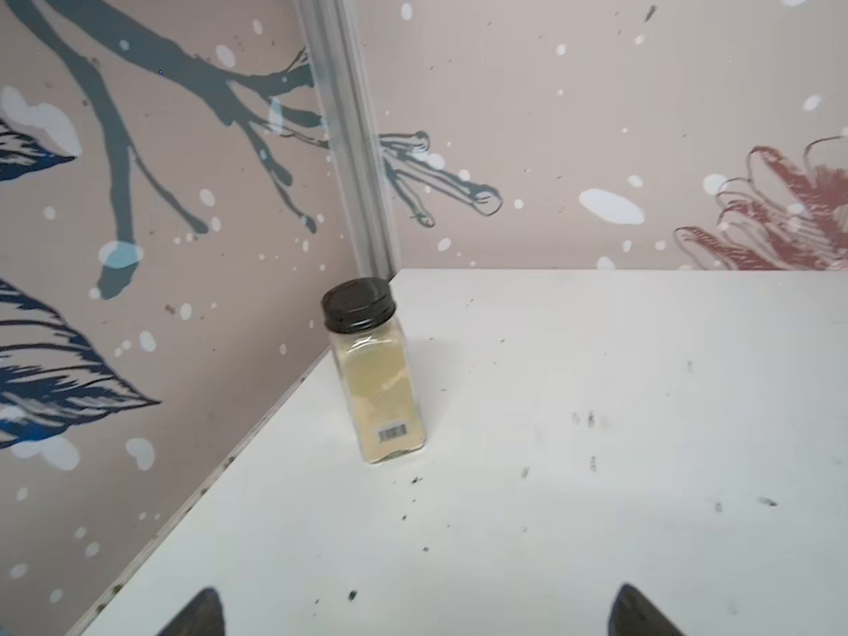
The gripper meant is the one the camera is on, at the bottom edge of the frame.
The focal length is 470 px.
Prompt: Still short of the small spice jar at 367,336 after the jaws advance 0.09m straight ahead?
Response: Yes.

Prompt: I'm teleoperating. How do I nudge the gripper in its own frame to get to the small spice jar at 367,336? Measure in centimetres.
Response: 2.3cm left, 3.0cm down, 17.7cm forward.

